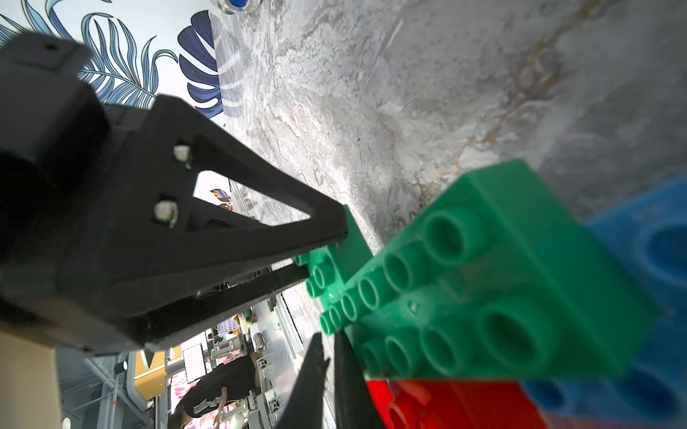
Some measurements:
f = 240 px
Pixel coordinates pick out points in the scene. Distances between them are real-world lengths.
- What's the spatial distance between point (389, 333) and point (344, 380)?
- About 1.8 centimetres, straight-line.
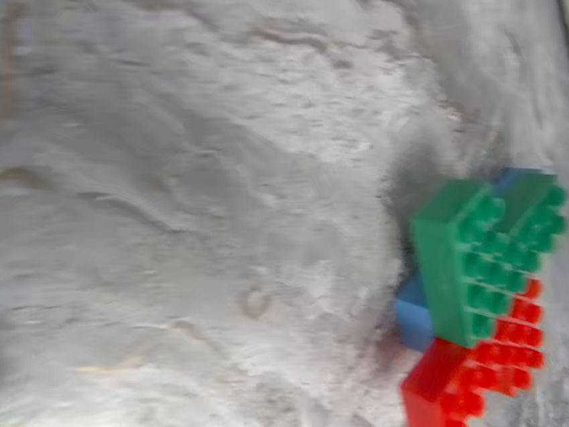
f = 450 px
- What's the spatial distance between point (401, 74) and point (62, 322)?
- About 16.4 centimetres, straight-line.
